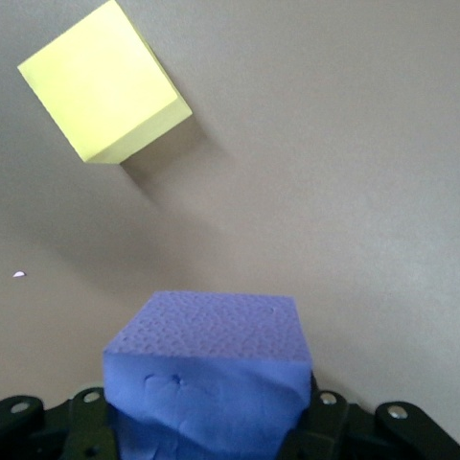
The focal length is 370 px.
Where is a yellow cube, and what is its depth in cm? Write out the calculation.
Location: (103, 81)
Edge pixels: (56, 123), (153, 54)
Size in the image = sqrt((153 - 56)^2 + (123 - 54)^2) = 119 px
Physical size ≈ 6.2 cm
Distance from the camera = focal length * physical size / size in the image = 370 * 6.2 / 119 = 19.3 cm
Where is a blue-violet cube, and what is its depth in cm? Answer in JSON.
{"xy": [207, 374], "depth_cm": 10.1}
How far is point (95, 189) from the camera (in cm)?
26.1
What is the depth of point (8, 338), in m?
0.280
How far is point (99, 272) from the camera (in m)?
0.272
